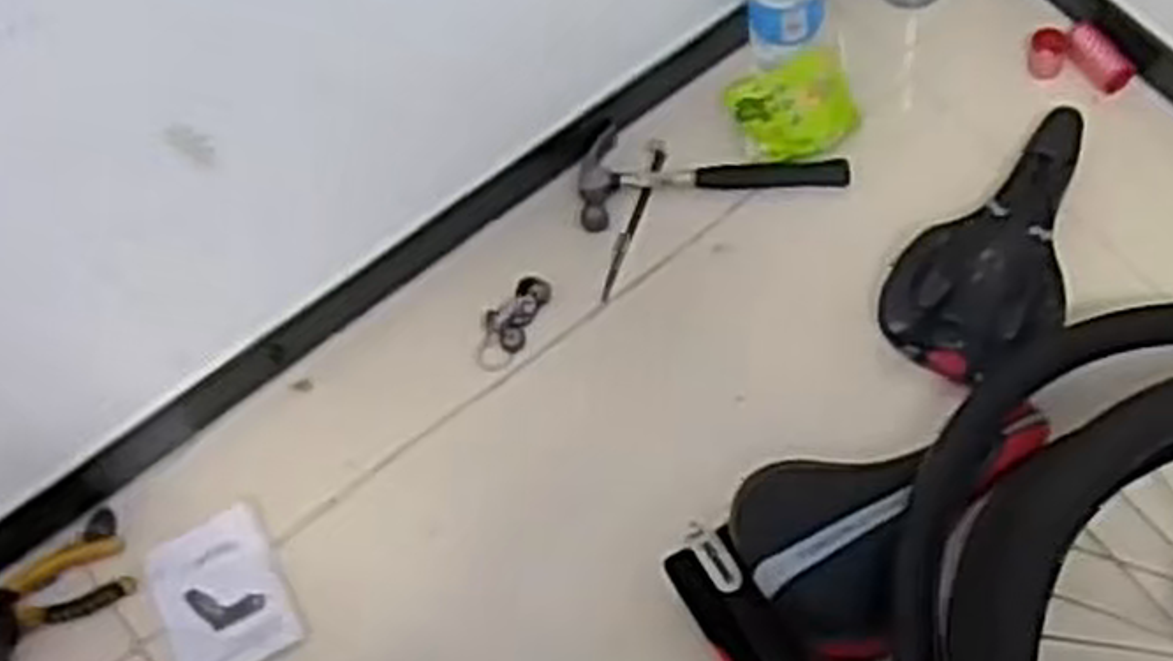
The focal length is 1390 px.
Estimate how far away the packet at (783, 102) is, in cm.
120.0
